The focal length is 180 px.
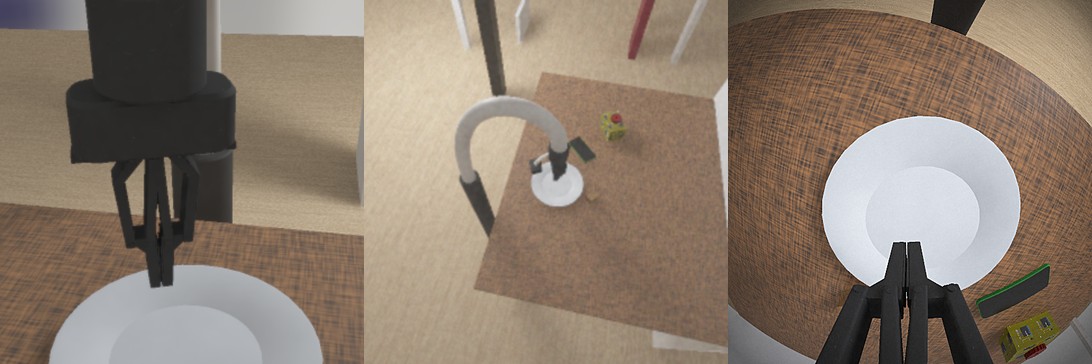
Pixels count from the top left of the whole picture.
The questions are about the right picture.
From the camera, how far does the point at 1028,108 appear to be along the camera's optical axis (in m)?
0.161

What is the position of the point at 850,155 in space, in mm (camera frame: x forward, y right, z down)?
(163, -57, -26)

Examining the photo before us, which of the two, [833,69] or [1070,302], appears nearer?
[833,69]

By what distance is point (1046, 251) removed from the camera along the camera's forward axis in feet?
0.678

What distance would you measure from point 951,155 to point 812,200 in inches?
6.54

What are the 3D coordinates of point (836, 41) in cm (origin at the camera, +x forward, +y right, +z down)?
(14.6, -8.5, -16.2)

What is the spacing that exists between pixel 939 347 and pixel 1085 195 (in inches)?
16.69

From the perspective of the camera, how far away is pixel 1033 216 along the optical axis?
192 mm

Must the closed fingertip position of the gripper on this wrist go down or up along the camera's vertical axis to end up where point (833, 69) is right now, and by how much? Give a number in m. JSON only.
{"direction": "up", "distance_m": 0.172}

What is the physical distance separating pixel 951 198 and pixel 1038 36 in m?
1.627

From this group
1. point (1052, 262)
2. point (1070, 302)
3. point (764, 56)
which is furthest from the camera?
point (1070, 302)

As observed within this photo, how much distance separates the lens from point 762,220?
20.0 cm

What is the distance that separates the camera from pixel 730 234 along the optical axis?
21.3 cm

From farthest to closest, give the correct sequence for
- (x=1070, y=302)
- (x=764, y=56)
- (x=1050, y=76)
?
(x=1050, y=76) → (x=1070, y=302) → (x=764, y=56)

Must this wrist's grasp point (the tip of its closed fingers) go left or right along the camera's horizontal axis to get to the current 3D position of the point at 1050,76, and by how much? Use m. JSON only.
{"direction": "right", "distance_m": 1.057}

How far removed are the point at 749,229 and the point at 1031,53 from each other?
65.88 inches

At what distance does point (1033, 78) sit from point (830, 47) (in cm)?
24.3

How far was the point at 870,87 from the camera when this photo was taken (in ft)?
0.527

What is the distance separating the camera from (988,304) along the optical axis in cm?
22.1

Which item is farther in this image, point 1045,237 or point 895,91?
point 1045,237

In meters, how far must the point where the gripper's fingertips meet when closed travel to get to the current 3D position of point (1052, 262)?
0.280

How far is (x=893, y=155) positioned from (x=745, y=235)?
306 mm

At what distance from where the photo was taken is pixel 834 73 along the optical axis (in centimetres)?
15.6

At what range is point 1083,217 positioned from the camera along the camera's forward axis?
0.194 metres

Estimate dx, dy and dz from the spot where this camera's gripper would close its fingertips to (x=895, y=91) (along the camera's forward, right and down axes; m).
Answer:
(0.045, -0.013, -0.140)

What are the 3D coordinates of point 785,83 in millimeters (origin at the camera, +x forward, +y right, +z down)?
(156, -153, -121)
